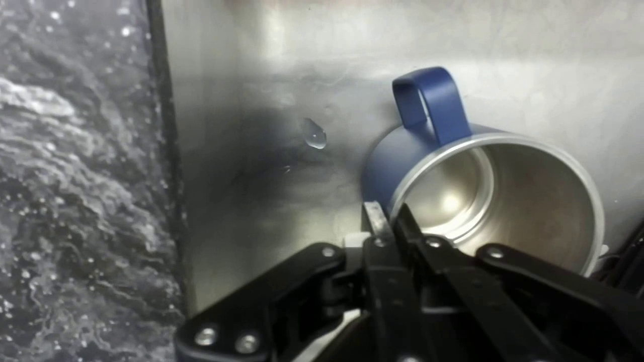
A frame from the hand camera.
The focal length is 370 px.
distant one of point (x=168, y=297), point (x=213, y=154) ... point (x=213, y=154)
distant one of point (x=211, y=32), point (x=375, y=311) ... point (x=211, y=32)
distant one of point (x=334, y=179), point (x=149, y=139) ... point (x=334, y=179)
